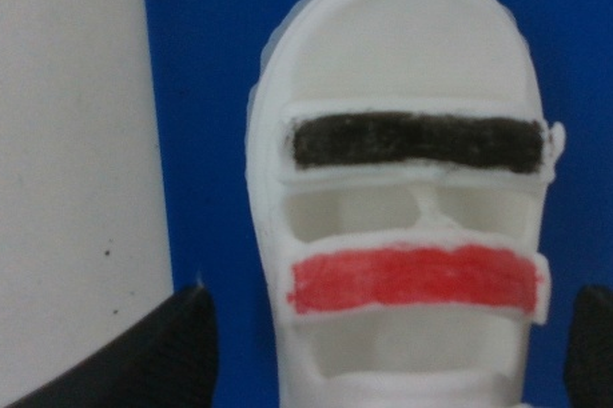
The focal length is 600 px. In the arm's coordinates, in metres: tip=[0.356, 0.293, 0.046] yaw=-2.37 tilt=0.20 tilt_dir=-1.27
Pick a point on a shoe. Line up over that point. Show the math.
Shoe: pixel (402, 216)
Going straight down, the gripper lands at: (397, 327)
Gap right in the image ≈ 0.000 m
Gap up in the image ≈ 0.024 m
Image right, in the arm's axes = (cos(yaw), sin(yaw)) = (cos(-2.37), sin(-2.37)) = (-0.717, -0.697)
Image up, in the arm's axes = (-sin(yaw), cos(yaw)) = (0.697, -0.717)
Move = gap right × image right + gap up × image up = 0.000 × (-0.717, -0.697) + 0.024 × (0.697, -0.717) = (0.017, -0.017) m
Target = tip + move = (0.356, 0.293) + (0.017, -0.017) = (0.373, 0.276) m
Length of the move = √(0.017² + (-0.017)²) = 0.024 m
Lined up already (within 0.02 m)? 0.024 ≥ 0.02, so no
